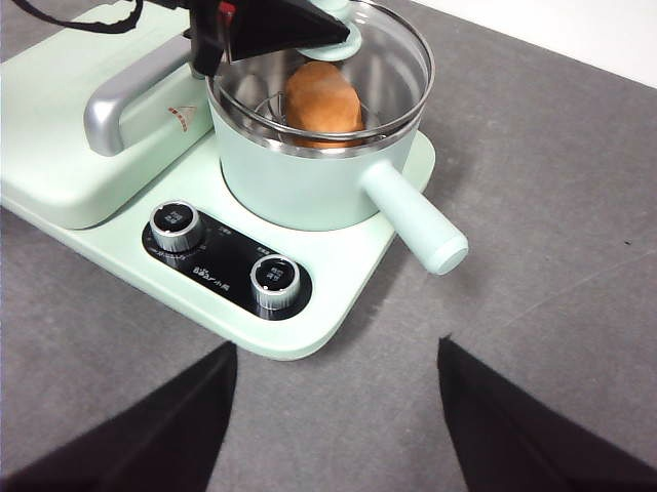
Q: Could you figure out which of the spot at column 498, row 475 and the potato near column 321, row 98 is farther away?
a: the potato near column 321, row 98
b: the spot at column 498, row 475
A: a
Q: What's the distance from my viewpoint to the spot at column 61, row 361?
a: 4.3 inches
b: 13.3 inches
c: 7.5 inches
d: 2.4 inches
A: b
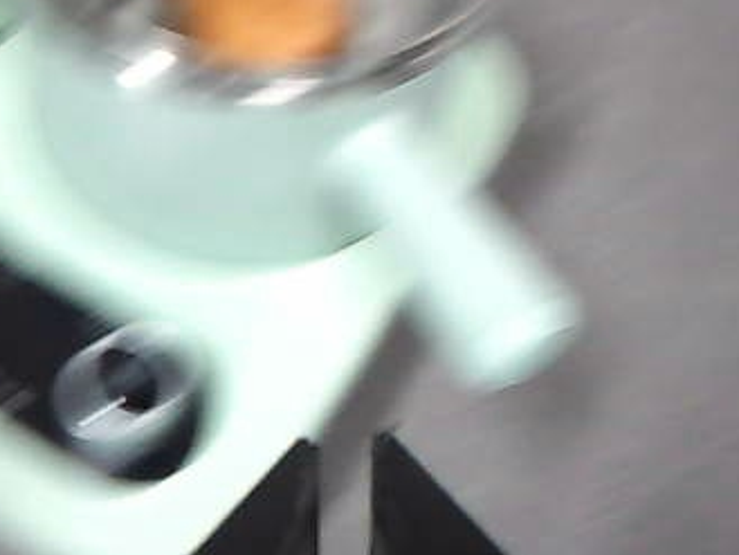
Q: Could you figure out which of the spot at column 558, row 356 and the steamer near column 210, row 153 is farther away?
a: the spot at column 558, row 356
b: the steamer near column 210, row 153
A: a
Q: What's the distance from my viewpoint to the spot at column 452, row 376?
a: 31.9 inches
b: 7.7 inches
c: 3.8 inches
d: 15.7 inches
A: d
